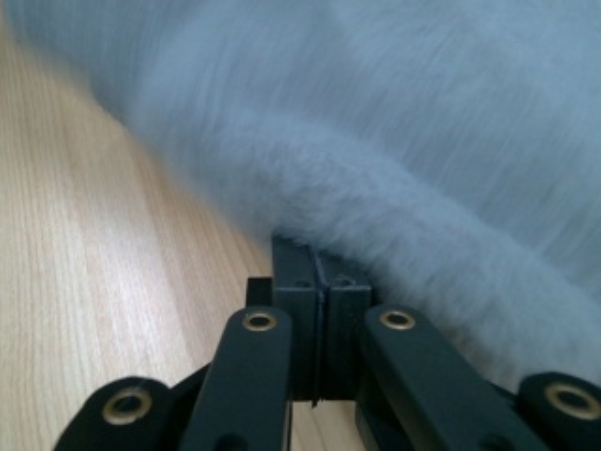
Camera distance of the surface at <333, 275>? 3.3 inches.
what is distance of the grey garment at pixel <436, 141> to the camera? 3.8 inches.
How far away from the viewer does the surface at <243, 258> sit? 5.7 inches.
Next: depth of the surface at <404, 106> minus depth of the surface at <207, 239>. -1.6 inches.
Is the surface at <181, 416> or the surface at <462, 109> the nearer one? The surface at <181, 416>.
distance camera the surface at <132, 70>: 4.5 inches.
